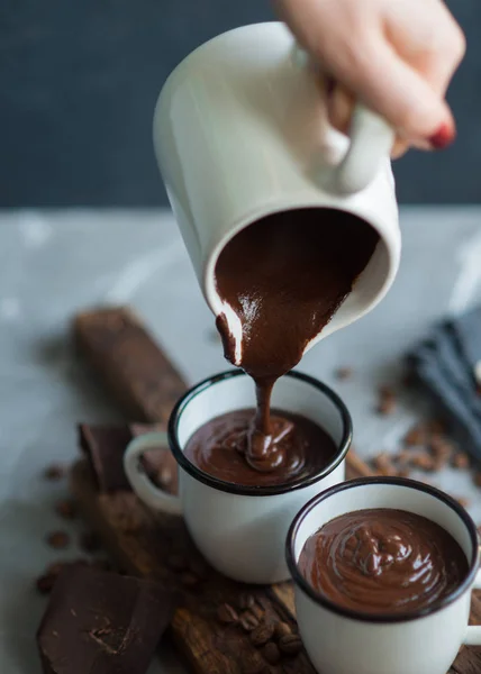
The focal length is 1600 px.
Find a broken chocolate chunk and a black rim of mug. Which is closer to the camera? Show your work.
Broken chocolate chunk: at (106, 454), depth ≈ 79.3 cm
Black rim of mug: at (257, 489), depth ≈ 68.0 cm
Depths: 68.0 < 79.3
Closer to the camera: black rim of mug
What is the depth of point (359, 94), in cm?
57.5
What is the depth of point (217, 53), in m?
0.614
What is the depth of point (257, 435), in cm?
71.8
